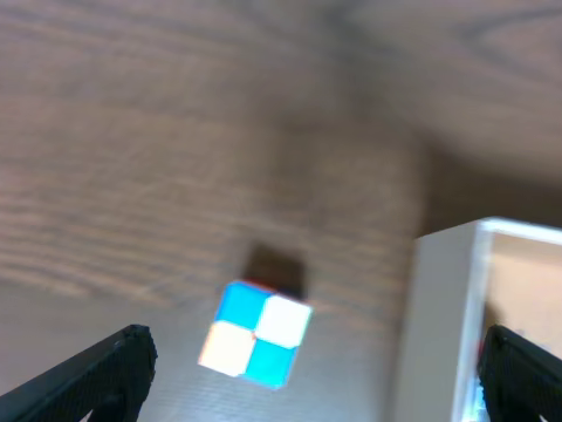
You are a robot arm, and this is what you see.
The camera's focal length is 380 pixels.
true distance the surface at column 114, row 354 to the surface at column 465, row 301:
158 mm.
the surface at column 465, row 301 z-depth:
178 mm.
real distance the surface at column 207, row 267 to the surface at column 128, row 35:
200 mm.
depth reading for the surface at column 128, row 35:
317 mm.
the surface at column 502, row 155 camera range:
290 mm.
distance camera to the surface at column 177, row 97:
307 mm.
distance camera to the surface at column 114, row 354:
82 mm.
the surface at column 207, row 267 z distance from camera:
284 mm.
